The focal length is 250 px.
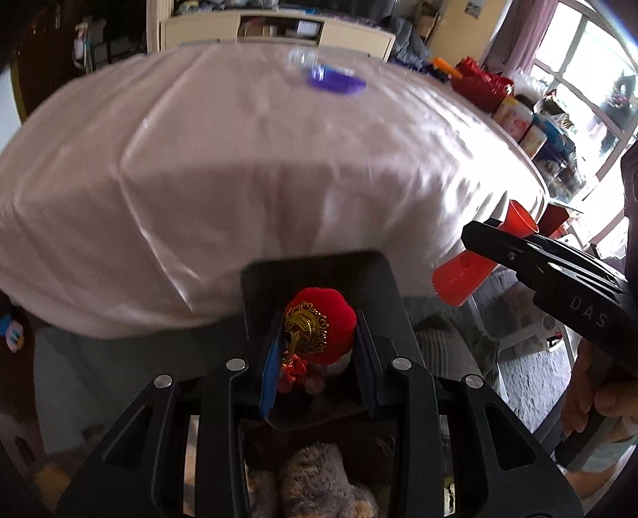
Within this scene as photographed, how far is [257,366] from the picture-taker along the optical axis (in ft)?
0.243

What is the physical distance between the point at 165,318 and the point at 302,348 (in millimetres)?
276

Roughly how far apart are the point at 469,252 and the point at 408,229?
0.425 feet

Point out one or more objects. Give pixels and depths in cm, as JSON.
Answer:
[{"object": "dark bin", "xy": [315, 270], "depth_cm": 29.8}, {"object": "red ornament", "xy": [321, 330], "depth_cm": 10.1}]

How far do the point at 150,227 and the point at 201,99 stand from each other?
0.139 m

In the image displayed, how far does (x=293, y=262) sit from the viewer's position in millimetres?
294

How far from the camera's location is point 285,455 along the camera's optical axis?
29.4 cm

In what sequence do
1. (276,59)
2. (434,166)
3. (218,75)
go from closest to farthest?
(434,166) → (218,75) → (276,59)

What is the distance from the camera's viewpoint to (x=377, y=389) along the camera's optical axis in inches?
2.61

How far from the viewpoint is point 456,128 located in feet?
0.965

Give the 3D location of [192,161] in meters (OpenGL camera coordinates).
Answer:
(-0.088, 0.066, -0.145)

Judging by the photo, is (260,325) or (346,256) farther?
(346,256)

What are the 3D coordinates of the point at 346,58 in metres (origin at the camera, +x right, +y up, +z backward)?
(0.060, 0.437, -0.410)

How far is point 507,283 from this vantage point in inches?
26.80

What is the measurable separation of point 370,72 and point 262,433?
67.4cm

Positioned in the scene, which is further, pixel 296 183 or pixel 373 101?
pixel 373 101

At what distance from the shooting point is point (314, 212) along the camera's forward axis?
216mm

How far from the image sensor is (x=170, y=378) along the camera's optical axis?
0.061m
